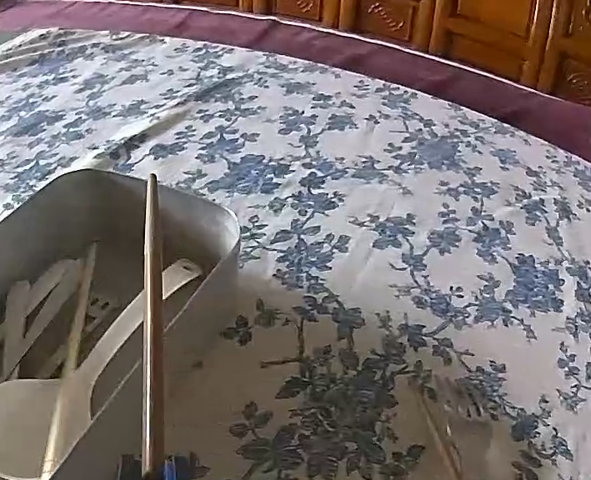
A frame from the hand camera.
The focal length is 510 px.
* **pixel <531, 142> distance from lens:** 55.3 centimetres
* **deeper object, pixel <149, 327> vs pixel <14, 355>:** pixel <14, 355>
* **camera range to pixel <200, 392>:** 24.5 centimetres
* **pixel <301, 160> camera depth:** 43.1 centimetres
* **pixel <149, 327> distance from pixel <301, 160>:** 30.6 centimetres
